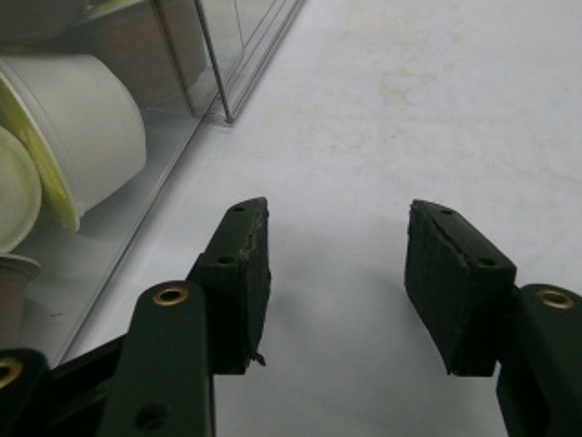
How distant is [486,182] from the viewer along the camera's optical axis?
0.432ft

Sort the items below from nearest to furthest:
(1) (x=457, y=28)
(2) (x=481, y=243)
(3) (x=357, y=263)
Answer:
1. (2) (x=481, y=243)
2. (3) (x=357, y=263)
3. (1) (x=457, y=28)

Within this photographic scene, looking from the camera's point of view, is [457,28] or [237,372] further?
[457,28]

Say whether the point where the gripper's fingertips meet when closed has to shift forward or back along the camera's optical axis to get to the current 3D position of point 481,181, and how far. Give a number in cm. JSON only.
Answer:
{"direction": "forward", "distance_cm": 2.0}

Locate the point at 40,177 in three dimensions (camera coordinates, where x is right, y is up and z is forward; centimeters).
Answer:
(-6.7, 1.1, 10.8)

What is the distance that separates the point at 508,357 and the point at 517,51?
15.3cm

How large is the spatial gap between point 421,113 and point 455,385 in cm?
9.9

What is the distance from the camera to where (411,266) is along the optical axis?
9.4 centimetres

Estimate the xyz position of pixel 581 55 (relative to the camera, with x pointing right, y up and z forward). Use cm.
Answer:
(12.5, 7.0, 16.3)

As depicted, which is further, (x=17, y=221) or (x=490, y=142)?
(x=490, y=142)

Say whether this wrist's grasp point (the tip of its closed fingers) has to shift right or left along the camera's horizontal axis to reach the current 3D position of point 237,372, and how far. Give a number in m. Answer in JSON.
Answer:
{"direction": "left", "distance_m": 0.023}

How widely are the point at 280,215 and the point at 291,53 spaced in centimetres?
8.8

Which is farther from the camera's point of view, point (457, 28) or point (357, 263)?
point (457, 28)

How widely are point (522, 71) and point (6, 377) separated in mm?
191

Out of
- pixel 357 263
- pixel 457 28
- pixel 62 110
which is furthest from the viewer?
pixel 457 28

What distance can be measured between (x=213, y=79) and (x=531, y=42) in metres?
0.14

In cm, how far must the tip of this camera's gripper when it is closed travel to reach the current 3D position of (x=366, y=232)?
1.8

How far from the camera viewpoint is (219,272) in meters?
0.07

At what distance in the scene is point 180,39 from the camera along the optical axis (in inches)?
5.19

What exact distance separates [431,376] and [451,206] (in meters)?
0.06

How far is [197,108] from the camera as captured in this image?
155mm

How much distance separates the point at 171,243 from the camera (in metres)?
0.13

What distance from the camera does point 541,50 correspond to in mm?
167

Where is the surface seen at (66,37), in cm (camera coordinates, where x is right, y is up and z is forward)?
(-5.9, 4.8, 10.6)

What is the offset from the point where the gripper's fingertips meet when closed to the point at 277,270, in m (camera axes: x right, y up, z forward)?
(-0.017, -0.009, 0.010)

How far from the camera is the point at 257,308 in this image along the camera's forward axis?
0.08 m

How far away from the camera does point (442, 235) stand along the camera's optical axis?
80 millimetres
